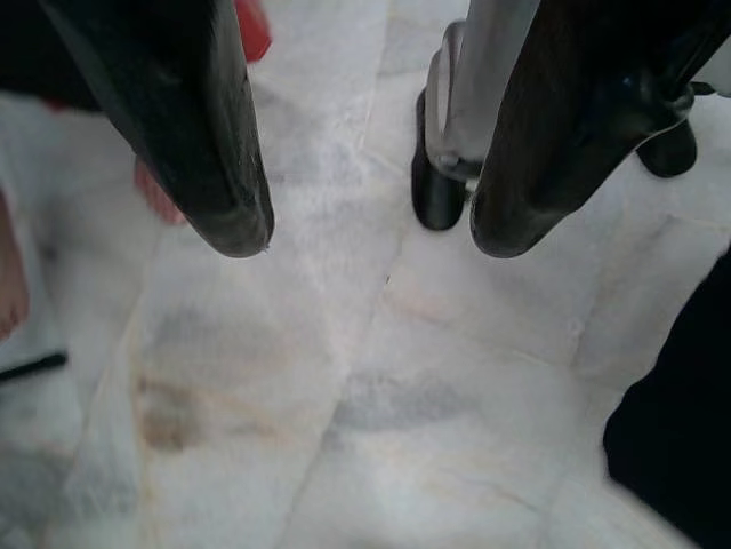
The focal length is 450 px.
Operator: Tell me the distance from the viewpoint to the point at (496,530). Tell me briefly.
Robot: From where the picture was taken, the point at (496,530) is about 60.8 centimetres away.
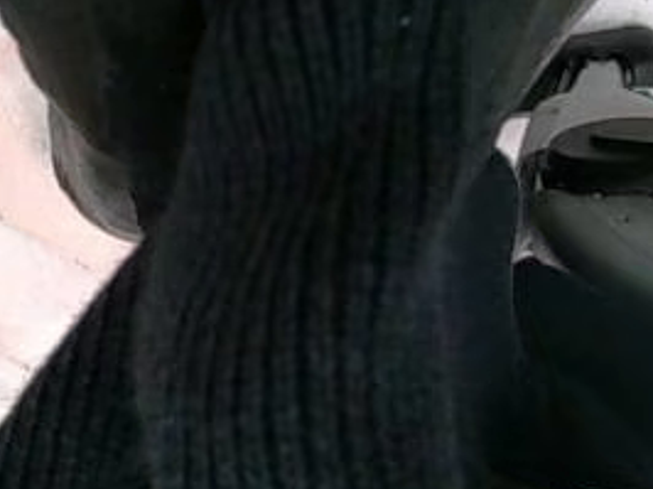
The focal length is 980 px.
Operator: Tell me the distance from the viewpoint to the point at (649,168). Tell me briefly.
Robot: From where the picture was taken, the point at (649,168) is about 42.2 centimetres away.
